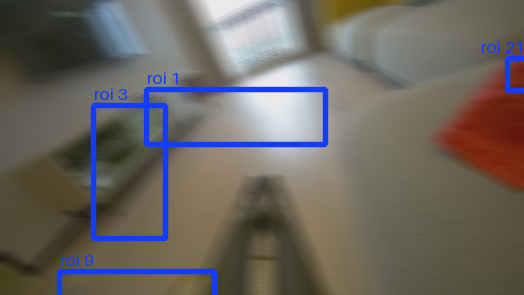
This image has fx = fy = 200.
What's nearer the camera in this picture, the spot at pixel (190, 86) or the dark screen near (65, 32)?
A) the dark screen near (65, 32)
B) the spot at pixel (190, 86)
A)
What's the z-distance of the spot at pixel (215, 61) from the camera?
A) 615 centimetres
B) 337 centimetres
B)
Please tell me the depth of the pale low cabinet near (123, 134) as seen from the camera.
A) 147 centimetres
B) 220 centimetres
A)
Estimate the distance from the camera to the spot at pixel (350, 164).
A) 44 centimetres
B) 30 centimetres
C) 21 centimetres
A)
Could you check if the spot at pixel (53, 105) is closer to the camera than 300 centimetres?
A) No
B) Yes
B)
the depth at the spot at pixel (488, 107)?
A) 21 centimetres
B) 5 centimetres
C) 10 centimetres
A)
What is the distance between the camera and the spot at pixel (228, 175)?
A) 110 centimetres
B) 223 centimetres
A)
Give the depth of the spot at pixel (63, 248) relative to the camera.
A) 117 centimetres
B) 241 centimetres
A)
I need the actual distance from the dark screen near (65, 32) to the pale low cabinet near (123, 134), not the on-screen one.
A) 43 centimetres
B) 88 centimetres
B)
